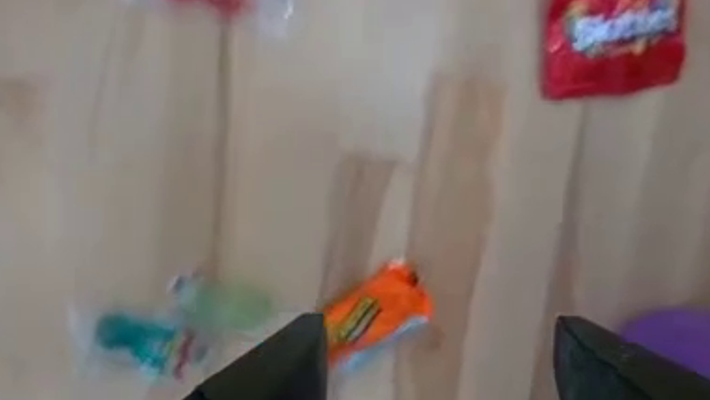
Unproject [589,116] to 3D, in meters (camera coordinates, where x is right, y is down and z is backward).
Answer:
(0.128, -0.045, -0.325)

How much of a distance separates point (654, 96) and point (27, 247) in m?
0.335

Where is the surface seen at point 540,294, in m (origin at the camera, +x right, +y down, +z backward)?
(0.107, 0.054, -0.340)

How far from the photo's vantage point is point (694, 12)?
32.3cm

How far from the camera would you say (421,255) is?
0.327 m

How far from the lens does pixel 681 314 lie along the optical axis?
33.0 cm

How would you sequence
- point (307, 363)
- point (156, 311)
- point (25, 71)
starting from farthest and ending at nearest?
point (156, 311) → point (25, 71) → point (307, 363)

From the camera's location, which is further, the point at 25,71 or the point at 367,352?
the point at 367,352

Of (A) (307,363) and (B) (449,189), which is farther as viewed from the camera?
(B) (449,189)

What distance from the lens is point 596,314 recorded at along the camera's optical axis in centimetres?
34.7

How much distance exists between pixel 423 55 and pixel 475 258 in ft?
0.369

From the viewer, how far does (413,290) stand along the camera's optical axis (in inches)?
12.37

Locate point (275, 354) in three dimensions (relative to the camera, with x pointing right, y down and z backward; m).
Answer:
(-0.011, 0.022, -0.087)

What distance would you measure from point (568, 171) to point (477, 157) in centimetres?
5.4

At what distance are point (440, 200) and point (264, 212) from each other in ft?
0.303

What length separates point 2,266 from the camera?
11.80 inches

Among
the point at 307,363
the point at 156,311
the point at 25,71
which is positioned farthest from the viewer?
the point at 156,311

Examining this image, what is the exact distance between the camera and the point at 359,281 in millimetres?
325

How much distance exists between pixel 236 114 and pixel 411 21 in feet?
0.322

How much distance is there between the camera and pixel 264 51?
298 millimetres

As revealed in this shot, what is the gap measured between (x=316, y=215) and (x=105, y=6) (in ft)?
0.451

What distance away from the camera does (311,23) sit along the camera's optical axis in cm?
29.9

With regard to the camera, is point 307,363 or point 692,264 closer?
point 307,363
